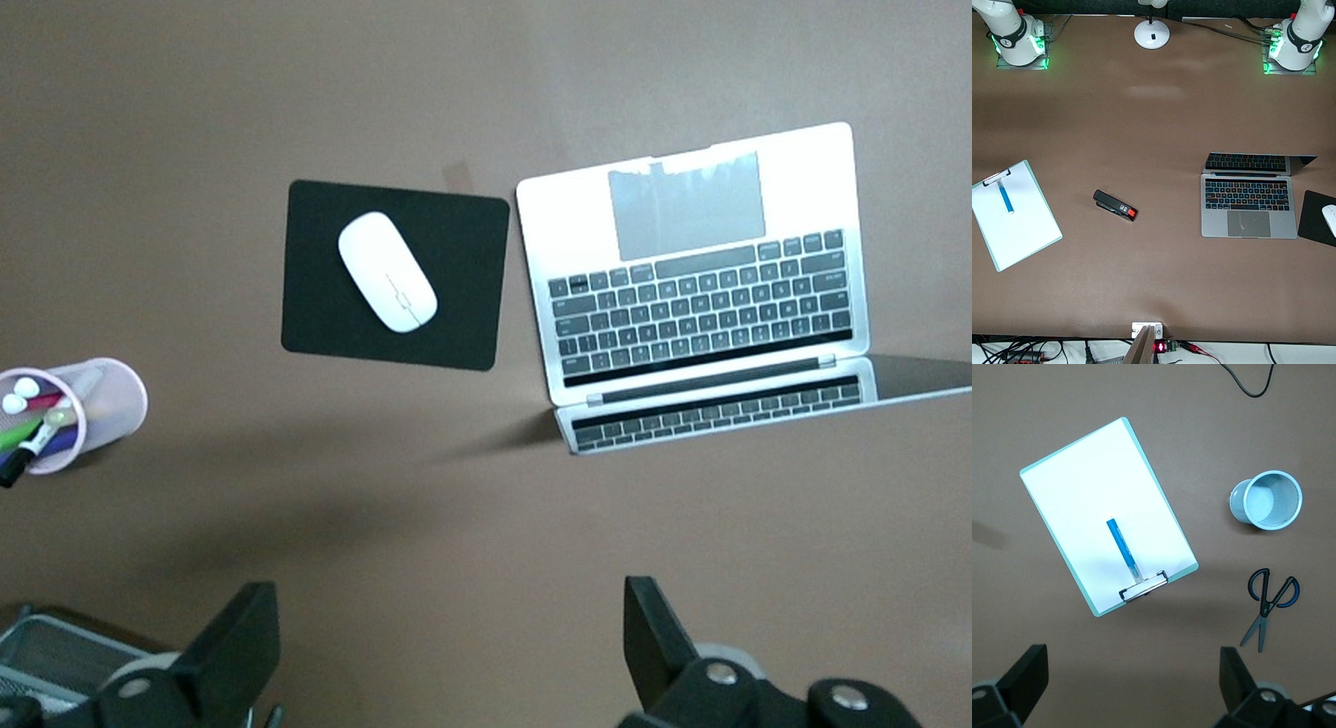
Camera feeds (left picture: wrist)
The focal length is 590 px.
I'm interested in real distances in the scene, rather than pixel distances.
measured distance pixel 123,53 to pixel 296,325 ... 11 inches
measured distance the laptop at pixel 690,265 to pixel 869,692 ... 19 inches
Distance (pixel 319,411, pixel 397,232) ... 7 inches
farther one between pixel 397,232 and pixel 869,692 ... pixel 397,232
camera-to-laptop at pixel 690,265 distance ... 21 inches
